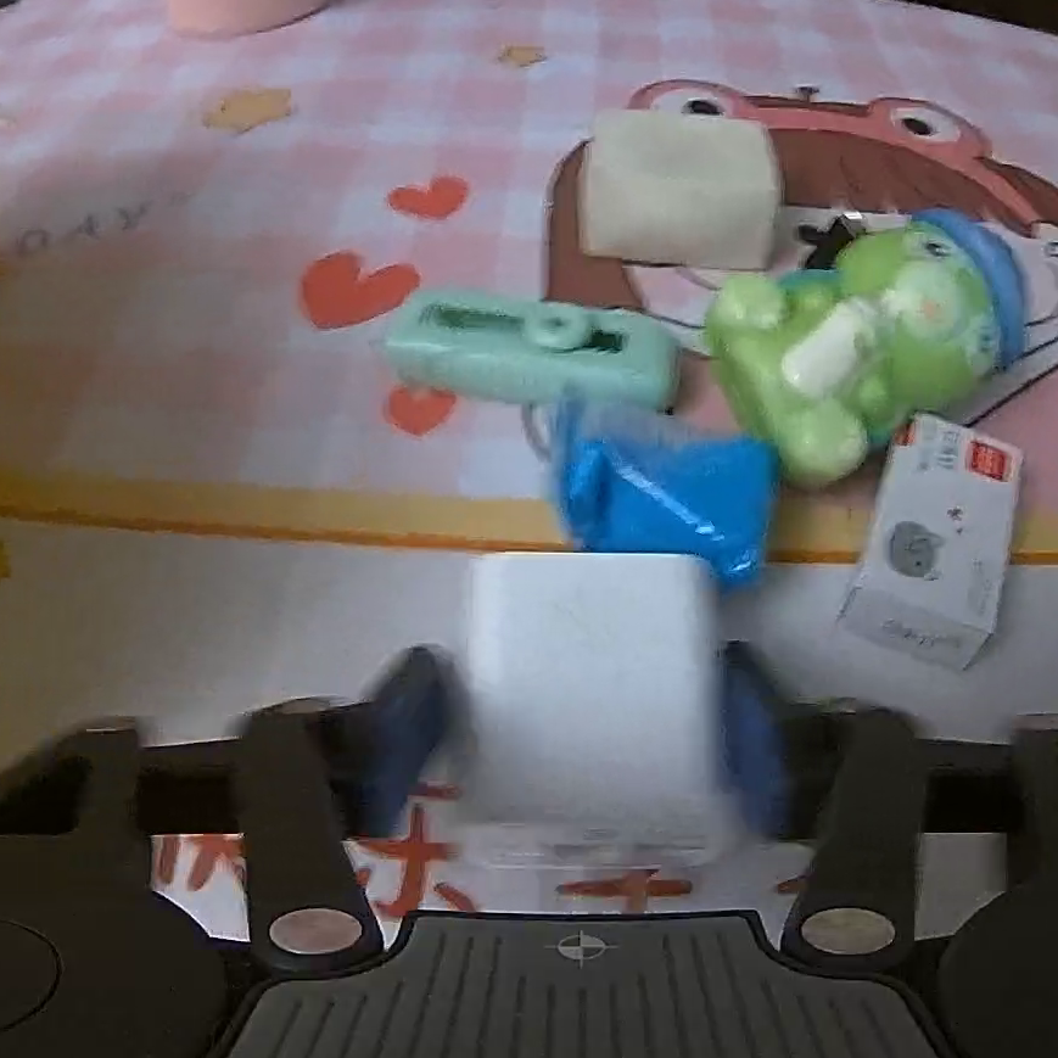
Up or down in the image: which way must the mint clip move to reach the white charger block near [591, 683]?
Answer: Down
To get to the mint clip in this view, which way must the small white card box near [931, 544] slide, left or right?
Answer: Left
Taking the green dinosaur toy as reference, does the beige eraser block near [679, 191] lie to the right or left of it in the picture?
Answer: Left
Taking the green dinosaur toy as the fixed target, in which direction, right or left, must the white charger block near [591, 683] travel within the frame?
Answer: Right
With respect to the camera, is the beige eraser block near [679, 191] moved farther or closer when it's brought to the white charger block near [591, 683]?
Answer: Closer
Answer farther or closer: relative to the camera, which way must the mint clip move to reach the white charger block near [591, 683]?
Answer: Closer
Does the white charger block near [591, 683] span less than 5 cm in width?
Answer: Yes
